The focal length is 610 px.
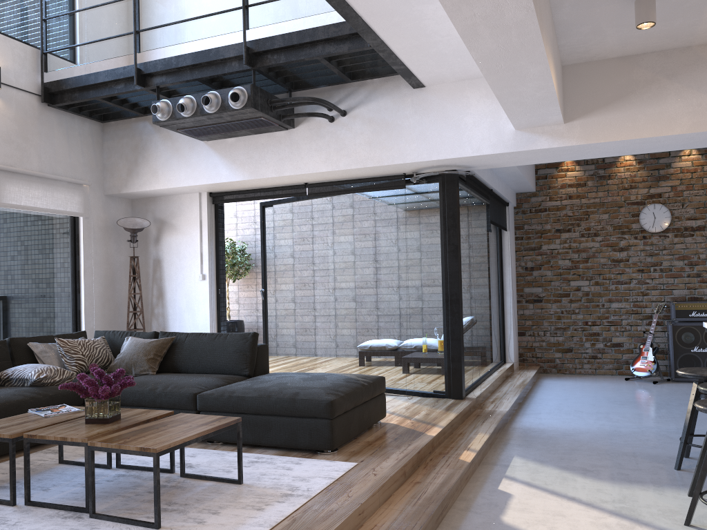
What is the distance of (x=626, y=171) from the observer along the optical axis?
306 inches

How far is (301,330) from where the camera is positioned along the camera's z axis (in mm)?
6702

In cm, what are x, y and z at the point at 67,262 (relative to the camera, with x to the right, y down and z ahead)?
(-280, -12, 599)

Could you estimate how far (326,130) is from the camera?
539 cm

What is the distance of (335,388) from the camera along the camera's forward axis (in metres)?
4.02

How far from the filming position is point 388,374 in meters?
5.96

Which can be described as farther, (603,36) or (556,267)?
(556,267)

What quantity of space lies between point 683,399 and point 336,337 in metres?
3.55

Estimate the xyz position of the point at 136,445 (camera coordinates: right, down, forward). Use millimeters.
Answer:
(-961, 757, 2710)

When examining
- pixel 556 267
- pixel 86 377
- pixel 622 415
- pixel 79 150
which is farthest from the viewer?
pixel 556 267

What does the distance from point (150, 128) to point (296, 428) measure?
3.75 metres

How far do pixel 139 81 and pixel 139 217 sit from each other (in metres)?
1.67

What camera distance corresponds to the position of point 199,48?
6.39 meters

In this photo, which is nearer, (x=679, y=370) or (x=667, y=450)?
(x=679, y=370)

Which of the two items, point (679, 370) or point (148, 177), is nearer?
point (679, 370)

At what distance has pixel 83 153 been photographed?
6118mm

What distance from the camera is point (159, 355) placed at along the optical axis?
16.3ft

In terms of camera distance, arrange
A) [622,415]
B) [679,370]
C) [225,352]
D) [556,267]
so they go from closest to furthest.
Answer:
[679,370] → [225,352] → [622,415] → [556,267]

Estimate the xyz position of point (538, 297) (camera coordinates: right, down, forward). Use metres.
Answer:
(2.47, 0.31, 8.16)

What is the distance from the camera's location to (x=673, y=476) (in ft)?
12.5

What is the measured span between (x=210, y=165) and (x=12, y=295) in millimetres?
2103

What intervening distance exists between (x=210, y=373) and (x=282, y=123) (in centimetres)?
221

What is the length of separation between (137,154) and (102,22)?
4.21 feet
